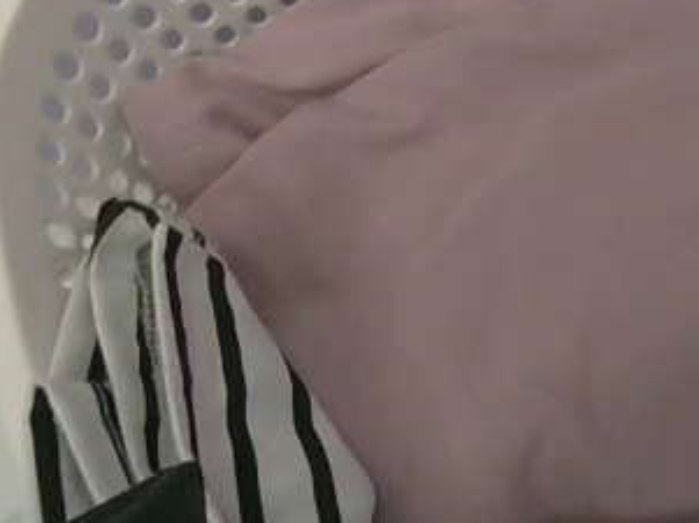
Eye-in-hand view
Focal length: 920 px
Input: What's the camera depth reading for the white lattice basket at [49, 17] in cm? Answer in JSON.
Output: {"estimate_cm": 24.6}
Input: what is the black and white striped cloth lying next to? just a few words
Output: the pink fabric
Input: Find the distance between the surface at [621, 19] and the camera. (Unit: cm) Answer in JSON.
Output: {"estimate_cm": 25.7}
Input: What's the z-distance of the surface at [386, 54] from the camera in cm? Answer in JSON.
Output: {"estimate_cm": 27.9}
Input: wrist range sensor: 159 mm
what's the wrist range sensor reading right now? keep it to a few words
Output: 159 mm
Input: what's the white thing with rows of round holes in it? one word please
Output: basket
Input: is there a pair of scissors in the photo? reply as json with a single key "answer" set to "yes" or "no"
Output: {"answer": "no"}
